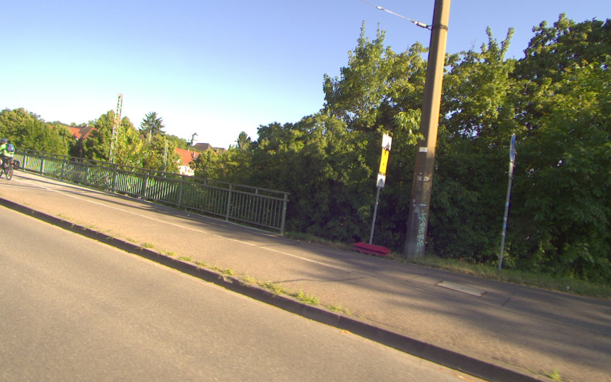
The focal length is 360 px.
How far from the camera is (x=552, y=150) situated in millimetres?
8604

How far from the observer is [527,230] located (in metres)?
9.27

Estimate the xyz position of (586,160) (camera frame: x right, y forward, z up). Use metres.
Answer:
(6.30, 7.77, 0.67)

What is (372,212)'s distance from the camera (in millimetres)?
10591

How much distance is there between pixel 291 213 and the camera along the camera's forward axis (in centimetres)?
1168

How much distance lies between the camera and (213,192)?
43.1 feet

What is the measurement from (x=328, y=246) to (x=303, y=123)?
186 inches

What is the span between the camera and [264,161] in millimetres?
12993

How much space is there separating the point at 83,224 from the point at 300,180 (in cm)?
550

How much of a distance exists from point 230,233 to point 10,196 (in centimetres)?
688

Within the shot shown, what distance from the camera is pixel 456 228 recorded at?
9.70 m

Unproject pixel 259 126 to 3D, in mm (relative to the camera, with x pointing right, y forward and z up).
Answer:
(-1905, 14939, 2587)

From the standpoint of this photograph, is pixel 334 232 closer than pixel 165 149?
Yes

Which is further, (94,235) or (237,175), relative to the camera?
(237,175)

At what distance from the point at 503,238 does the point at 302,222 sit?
5.47 m

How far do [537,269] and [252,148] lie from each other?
10.8m

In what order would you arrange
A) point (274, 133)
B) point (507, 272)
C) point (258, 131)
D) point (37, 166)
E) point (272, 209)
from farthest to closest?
point (37, 166)
point (258, 131)
point (274, 133)
point (272, 209)
point (507, 272)

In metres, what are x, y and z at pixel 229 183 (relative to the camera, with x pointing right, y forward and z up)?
(-2.46, 11.72, 0.24)

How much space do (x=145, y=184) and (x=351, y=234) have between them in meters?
10.9

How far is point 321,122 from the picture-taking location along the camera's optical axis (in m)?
12.0

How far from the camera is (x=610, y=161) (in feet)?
24.6

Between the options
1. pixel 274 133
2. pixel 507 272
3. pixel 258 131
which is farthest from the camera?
pixel 258 131

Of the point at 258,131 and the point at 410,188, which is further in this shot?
the point at 258,131
